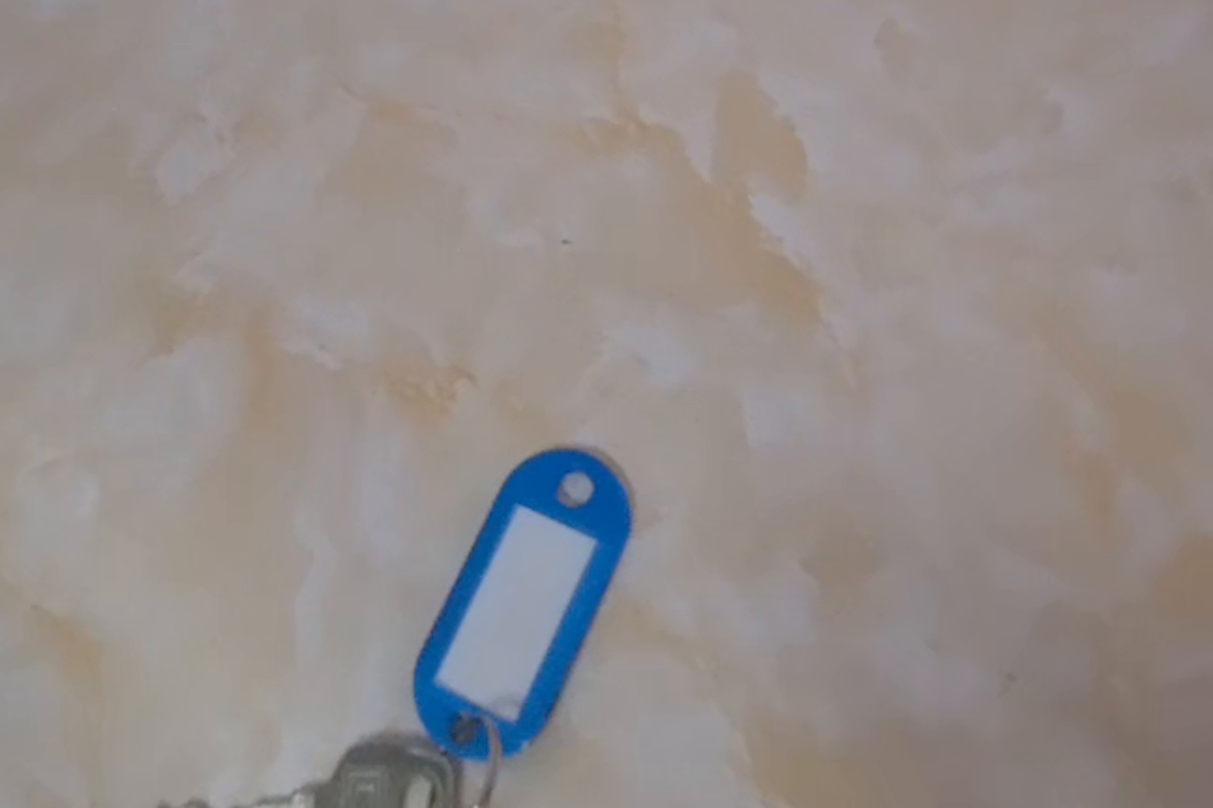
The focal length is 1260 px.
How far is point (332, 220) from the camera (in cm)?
24.3
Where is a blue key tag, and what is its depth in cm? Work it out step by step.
Position in the image: (510, 628)
Edge pixels: (453, 752), (595, 456)
Apparent span = √((595 − 453)² + (752 − 456)²) = 328 px
Actual span ≈ 4.9 cm
Distance from the camera = focal length × actual span / apparent span = 1260 × 4.9 / 328 = 18.8 cm
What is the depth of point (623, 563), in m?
0.201
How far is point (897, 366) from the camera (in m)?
0.205
